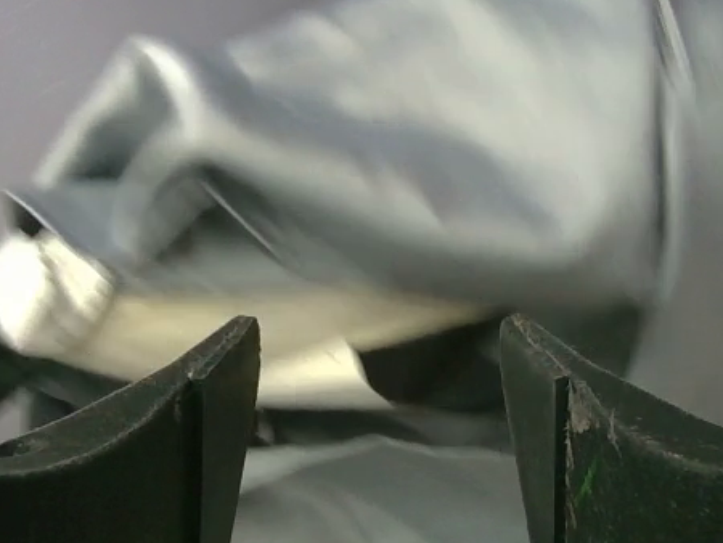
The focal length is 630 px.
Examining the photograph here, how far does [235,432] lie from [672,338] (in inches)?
7.93

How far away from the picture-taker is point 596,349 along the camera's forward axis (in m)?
0.26

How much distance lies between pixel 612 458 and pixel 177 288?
16.9 cm

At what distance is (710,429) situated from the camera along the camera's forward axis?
8.0cm

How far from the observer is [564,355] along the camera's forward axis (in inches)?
4.40

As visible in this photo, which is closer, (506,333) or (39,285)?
(506,333)

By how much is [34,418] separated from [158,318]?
5.8 centimetres

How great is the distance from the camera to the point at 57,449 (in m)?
0.07

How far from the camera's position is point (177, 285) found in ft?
0.71

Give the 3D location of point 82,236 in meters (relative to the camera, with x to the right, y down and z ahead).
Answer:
(-0.093, -0.012, 0.212)

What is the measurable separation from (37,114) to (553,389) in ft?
1.90

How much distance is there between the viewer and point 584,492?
3.48 inches

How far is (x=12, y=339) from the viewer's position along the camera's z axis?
20.9cm

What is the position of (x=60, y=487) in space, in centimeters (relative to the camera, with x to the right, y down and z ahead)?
(-2.9, 2.1, 6.1)

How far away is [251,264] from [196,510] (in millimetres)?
123

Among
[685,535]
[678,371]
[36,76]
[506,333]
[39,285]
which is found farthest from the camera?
[36,76]

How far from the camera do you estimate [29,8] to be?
20.87 inches

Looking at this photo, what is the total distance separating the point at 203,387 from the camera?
10.5 cm

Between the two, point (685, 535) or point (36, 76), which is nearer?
point (685, 535)

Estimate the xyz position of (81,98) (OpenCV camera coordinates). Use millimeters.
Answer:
(-254, -157, 575)

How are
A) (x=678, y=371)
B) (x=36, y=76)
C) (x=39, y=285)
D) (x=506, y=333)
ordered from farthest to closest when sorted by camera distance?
1. (x=36, y=76)
2. (x=678, y=371)
3. (x=39, y=285)
4. (x=506, y=333)

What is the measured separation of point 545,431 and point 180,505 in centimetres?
6.1
